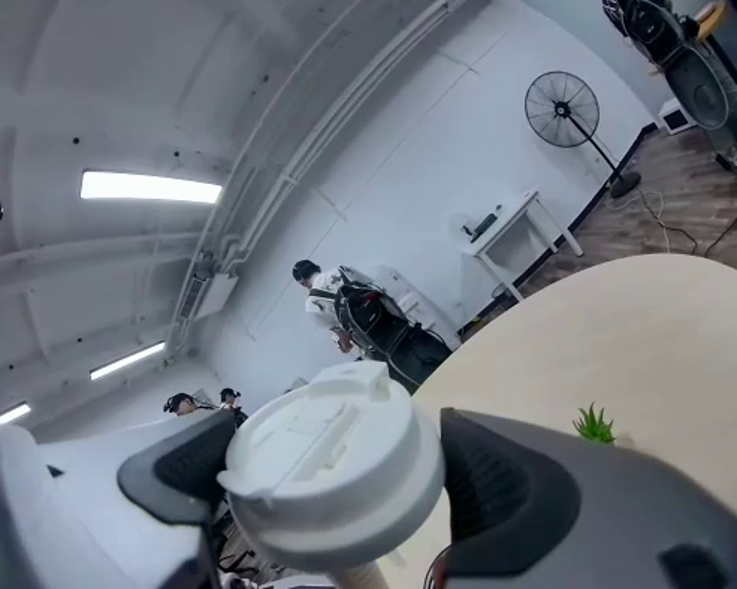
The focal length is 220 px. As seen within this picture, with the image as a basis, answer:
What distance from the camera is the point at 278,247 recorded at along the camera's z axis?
2996 mm

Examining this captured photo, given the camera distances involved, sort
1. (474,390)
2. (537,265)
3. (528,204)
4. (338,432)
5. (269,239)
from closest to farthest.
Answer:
(338,432), (474,390), (528,204), (537,265), (269,239)

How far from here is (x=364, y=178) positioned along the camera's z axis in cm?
255.0

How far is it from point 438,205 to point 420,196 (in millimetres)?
221

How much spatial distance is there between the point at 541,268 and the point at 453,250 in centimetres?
100.0

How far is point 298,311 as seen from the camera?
10.231 ft

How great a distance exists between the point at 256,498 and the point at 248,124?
321.2 cm

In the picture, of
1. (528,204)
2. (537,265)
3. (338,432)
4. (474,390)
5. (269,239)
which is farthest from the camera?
(269,239)

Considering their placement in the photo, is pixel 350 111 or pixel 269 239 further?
pixel 269 239

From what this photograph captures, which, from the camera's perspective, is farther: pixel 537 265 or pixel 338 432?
pixel 537 265

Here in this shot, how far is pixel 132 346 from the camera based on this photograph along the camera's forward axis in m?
2.50

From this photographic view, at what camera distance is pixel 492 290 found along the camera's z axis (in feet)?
8.00

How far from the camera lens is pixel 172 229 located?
214.4cm

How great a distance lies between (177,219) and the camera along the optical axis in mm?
2114

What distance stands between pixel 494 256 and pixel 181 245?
3.87 m

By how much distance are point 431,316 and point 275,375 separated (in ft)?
8.93

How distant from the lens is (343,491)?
59 millimetres

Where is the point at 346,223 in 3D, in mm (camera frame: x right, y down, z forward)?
(-261, -872, 2703)

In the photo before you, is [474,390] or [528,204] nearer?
[474,390]

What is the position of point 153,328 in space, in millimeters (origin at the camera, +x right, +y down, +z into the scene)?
(-3663, 570, 2827)

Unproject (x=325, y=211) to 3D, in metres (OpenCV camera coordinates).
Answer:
(-0.528, -1.054, 2.735)

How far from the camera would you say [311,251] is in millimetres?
2883

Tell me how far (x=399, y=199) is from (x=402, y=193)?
7.6 centimetres
